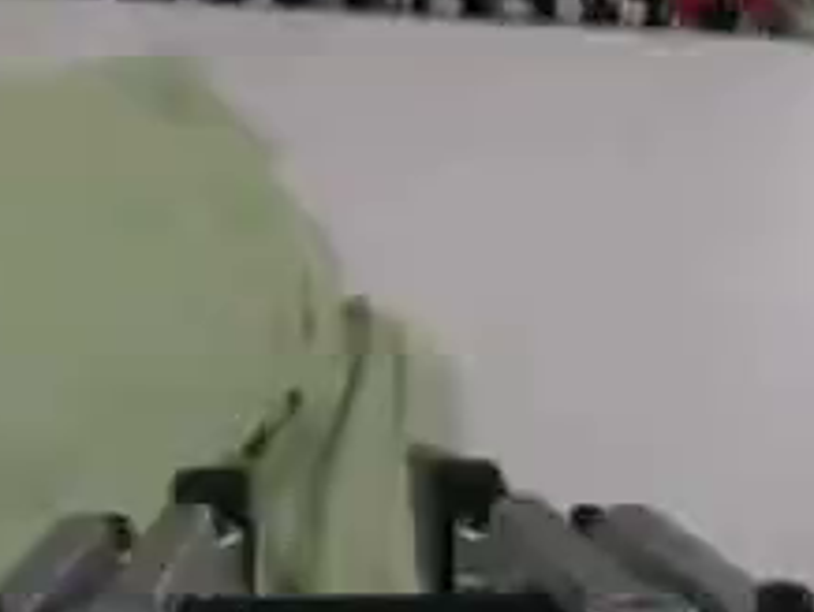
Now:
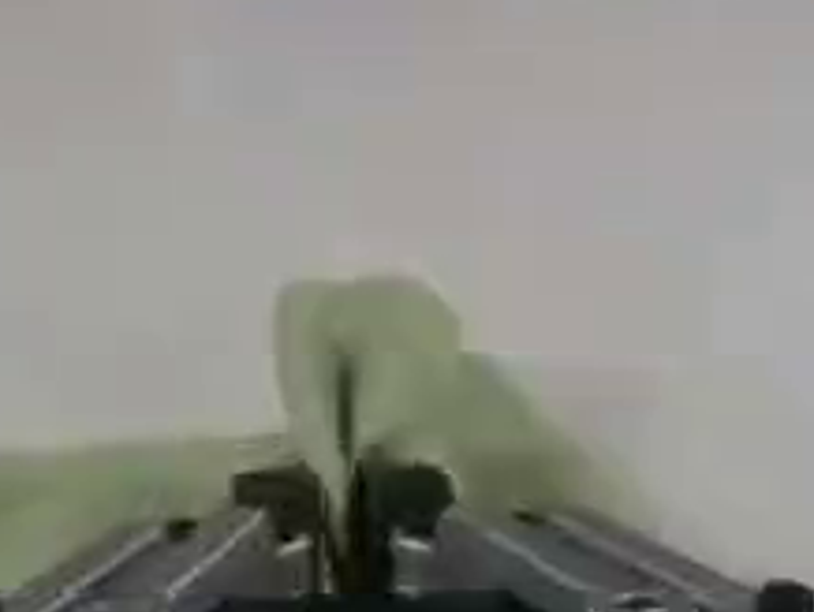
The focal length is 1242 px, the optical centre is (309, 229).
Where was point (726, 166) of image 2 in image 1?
[532, 161]
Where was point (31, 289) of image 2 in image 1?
out of view
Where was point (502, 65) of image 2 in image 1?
[363, 88]
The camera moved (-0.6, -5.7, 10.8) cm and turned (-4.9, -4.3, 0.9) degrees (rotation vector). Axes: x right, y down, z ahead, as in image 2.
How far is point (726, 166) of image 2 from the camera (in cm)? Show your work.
Match in image 1: (532, 161)
Lens distortion: small
Without the rotation = (532, 161) rotated by (4.9, 4.3, -0.9) degrees = (630, 47)
Disparity in y = 47 - 166 = -119 px
Pixels from centre = 47 - 229 = -182 px
Depth = (focal length * move down - pixels from centre * move ahead) / disparity = (1242 * (-5.7) - (-182) * 10.8) / (-119) = (-7079.4 - (-1965.6)) / (-119) = -5113.8 / (-119) = 43.0 cm
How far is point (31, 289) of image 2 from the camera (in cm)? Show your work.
Match in image 1: out of view, so can't triangulate
Depth by eye ~ 37.1 cm
